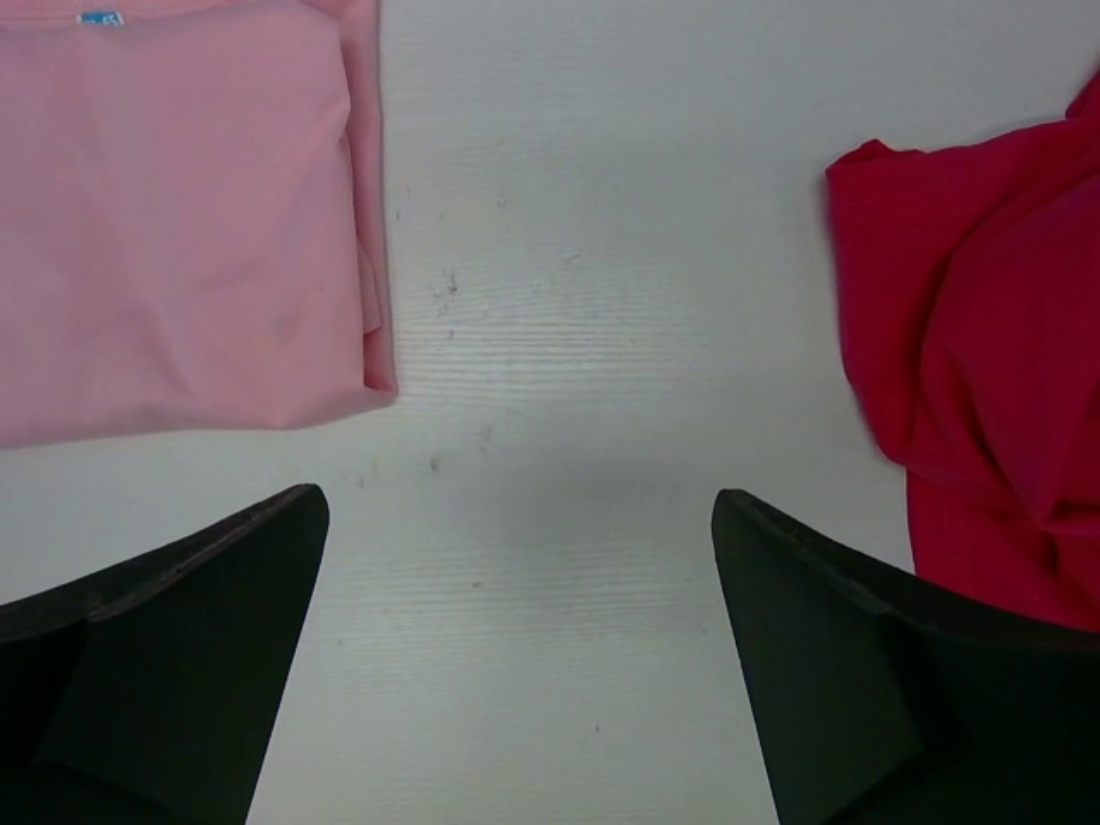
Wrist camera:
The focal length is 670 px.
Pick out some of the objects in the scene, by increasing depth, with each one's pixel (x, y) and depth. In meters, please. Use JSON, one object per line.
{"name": "crumpled red cloth", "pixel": [968, 275], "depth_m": 0.267}
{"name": "folded pink cloth", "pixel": [191, 217], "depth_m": 0.305}

